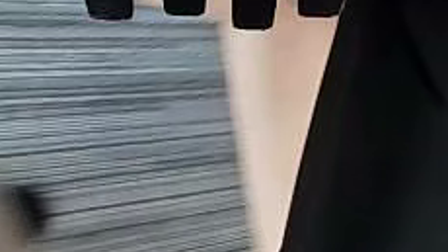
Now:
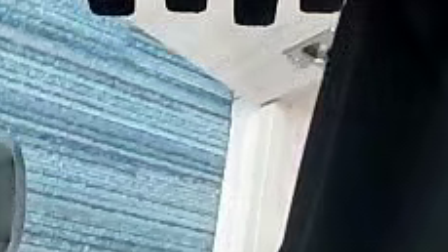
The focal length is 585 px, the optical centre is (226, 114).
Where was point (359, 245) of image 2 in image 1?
on the gripper
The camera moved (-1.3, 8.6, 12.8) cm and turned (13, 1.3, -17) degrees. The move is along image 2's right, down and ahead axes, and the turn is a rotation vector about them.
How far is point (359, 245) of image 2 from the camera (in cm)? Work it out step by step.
Same point in image 1: it moves with the camera, so can't triangulate
Depth by eye ≈ 5.6 cm
